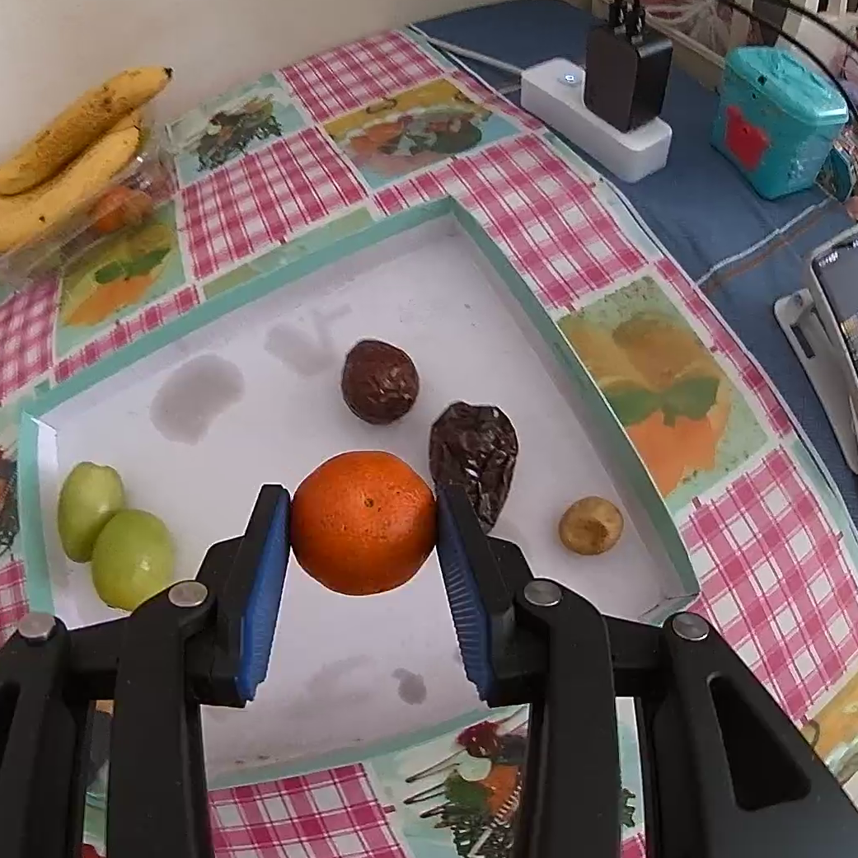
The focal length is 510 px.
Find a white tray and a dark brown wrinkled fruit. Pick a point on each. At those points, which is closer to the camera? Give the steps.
White tray: pixel (358, 671), depth ≈ 18.5 cm
Dark brown wrinkled fruit: pixel (381, 381), depth ≈ 21.2 cm
Comparison: 18.5 < 21.2
Answer: white tray
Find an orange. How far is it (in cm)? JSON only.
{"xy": [362, 515], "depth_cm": 10.4}
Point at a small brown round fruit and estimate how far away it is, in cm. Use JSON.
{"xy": [591, 526], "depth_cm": 17.3}
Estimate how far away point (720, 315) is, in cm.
21.9
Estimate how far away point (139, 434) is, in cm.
26.4
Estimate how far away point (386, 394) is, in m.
0.211
